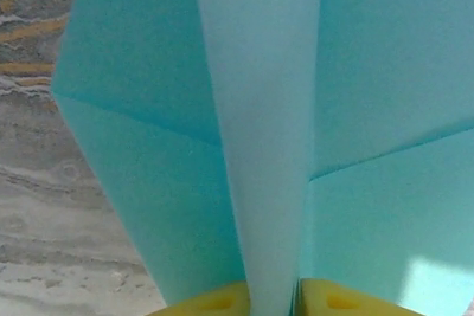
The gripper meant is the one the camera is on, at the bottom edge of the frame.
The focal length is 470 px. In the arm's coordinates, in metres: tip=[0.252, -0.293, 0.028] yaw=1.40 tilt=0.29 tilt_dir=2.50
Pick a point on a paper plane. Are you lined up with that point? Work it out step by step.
Paper plane: at (418, 21)
Going straight down, the gripper lands at: (276, 304)
Error right in the image ≈ 0.028 m
Error up in the image ≈ 0.055 m
Image right, in the arm's axes = (cos(yaw), sin(yaw)) = (cos(1.40), sin(1.40)) = (0.170, 0.985)
Image up, in the arm's axes = (-sin(yaw), cos(yaw)) = (-0.985, 0.170)
Move = error right × image right + error up × image up = 0.028 × (0.170, 0.985) + 0.055 × (-0.985, 0.170) = (-0.049, 0.037) m
New position = tip + move = (0.252, -0.293) + (-0.049, 0.037) = (0.203, -0.256) m
Length of the move = √((-0.049)² + 0.037²) = 0.061 m
Lined up (within 0.02 m)? 0.061 ≥ 0.02, so no
